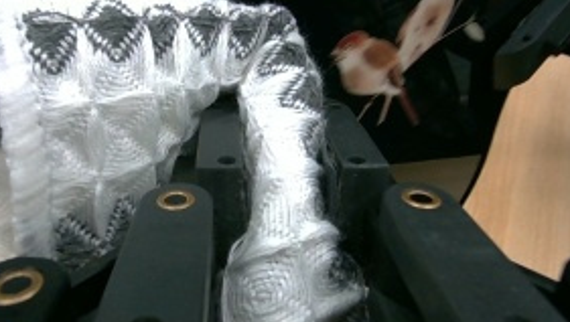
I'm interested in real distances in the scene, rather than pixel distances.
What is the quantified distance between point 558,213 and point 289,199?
31.0 cm

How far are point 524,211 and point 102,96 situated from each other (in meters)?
0.319

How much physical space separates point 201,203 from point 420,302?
0.117ft

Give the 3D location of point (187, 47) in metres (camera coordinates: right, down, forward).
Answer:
(-0.020, -0.024, 0.089)

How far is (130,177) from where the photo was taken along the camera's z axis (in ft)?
0.289

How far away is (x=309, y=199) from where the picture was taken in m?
0.085

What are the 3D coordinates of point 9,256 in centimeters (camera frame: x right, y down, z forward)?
(-5.4, 1.9, 8.1)

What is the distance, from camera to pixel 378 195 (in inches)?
3.25

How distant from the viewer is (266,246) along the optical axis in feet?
0.258

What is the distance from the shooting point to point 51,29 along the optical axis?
74 mm

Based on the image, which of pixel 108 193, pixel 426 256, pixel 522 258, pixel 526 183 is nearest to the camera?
pixel 426 256

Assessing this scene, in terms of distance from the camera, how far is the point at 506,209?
1.061 ft

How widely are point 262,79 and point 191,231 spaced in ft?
0.141

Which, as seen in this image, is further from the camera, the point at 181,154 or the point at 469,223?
the point at 181,154

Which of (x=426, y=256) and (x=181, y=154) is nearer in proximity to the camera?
(x=426, y=256)

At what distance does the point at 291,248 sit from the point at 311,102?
0.111 feet

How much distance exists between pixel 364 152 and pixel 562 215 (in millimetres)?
303

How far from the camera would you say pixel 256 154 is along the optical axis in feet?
0.295

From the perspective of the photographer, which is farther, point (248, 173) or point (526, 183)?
point (526, 183)

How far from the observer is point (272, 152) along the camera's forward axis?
0.290 ft

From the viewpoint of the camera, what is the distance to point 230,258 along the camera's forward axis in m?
0.080

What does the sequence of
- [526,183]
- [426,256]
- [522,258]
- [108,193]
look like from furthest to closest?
[526,183], [522,258], [108,193], [426,256]

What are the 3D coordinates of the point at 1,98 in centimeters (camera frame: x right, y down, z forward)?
(-4.8, -1.0, 6.9)
